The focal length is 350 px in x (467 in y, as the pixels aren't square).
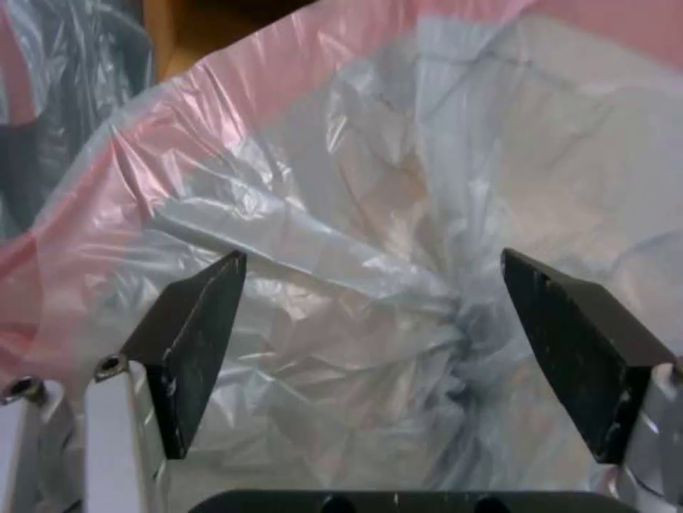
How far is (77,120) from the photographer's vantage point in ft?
1.047

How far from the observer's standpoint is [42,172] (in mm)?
310

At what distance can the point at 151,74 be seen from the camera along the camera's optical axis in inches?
15.19

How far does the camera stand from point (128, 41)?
14.30 inches

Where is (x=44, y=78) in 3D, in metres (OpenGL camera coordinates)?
(-0.224, 0.101, -0.261)

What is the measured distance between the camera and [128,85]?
373 mm

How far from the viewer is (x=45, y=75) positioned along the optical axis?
26.4cm

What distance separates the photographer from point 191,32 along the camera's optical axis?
1.597 feet

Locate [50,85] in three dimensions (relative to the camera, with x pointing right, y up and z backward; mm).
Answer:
(-235, 104, -281)

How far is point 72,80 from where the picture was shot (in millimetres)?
309

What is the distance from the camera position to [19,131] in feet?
0.954
